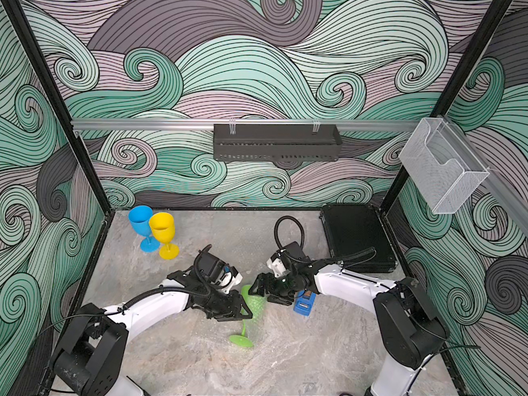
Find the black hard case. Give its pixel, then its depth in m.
(368, 247), 0.634 m
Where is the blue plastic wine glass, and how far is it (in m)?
(141, 216), 1.017 m
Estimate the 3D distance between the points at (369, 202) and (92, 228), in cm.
116.6
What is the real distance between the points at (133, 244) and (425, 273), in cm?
107.0
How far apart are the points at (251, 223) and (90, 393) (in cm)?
85.9
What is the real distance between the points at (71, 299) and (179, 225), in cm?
46.8
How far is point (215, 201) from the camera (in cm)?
126.3
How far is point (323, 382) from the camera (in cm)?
80.6
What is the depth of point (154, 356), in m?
0.852
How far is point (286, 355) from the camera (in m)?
0.855
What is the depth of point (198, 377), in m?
0.815
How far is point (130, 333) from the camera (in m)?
0.476
